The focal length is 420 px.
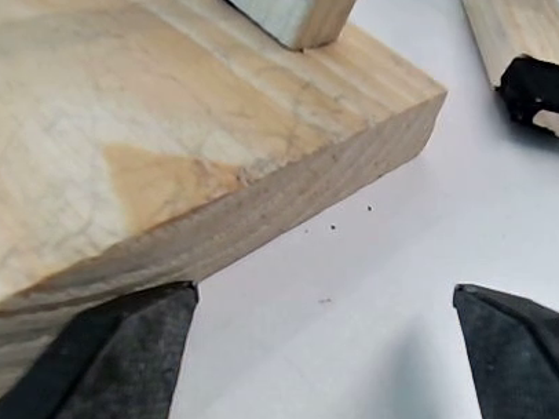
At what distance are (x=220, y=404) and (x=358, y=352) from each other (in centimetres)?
3.8

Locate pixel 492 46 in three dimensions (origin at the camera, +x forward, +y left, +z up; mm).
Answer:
(201, -101, 77)

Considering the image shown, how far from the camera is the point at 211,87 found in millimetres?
118

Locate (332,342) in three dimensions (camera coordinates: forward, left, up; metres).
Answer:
(0.109, -0.014, -0.036)

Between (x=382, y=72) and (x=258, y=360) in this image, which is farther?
(x=382, y=72)

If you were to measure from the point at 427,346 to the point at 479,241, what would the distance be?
4.8cm

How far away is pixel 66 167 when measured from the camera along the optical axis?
91 mm

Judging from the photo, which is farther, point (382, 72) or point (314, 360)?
point (382, 72)

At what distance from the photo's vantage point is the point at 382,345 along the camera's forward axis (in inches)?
4.33

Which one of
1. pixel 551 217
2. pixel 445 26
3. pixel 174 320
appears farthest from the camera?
pixel 445 26

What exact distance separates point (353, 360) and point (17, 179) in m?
0.086

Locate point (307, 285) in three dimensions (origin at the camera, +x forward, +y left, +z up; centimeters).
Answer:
(11.8, -0.8, -2.2)

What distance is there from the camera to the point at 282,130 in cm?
11.2

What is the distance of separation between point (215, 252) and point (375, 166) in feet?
0.213

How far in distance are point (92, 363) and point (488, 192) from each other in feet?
0.481

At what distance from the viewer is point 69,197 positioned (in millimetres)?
86

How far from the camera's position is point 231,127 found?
0.355 feet

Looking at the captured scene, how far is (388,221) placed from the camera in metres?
0.139

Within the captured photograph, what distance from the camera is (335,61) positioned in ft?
0.463

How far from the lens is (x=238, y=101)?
0.381 feet

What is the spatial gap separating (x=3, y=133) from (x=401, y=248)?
10.7 cm

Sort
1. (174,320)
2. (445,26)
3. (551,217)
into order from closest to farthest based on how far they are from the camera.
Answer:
(174,320)
(551,217)
(445,26)
